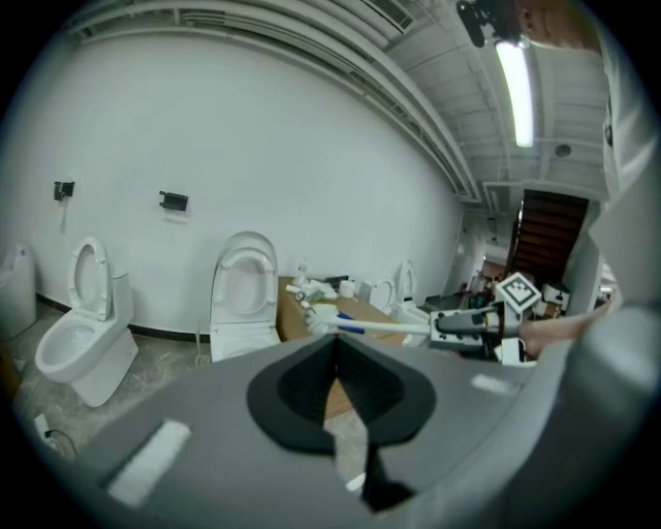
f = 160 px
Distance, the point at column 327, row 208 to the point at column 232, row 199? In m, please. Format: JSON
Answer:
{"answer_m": 0.76}
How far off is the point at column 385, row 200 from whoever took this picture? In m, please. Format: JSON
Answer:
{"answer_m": 1.66}
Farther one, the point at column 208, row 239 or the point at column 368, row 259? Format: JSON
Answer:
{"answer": "point at column 368, row 259"}
